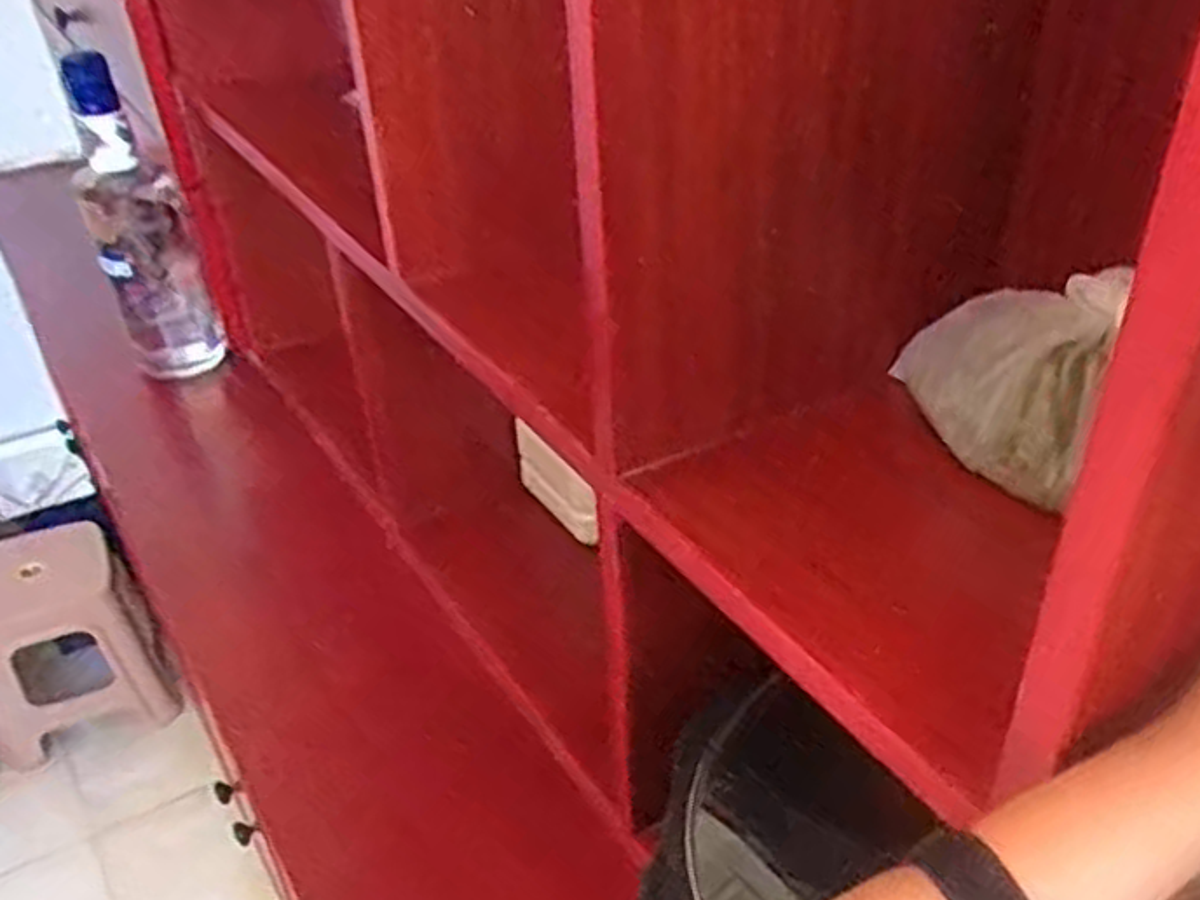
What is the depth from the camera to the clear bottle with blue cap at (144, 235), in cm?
126.9
